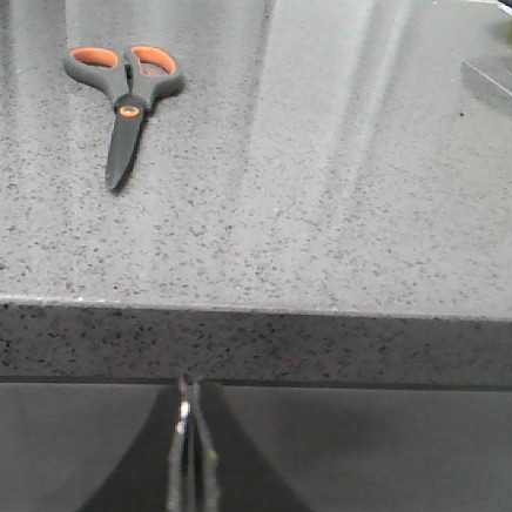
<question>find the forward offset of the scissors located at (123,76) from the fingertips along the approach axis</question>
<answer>0.287 meters</answer>
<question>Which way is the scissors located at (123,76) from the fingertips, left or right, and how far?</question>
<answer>left by 0.040 meters</answer>
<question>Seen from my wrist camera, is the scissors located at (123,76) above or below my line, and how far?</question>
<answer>up by 0.057 meters</answer>
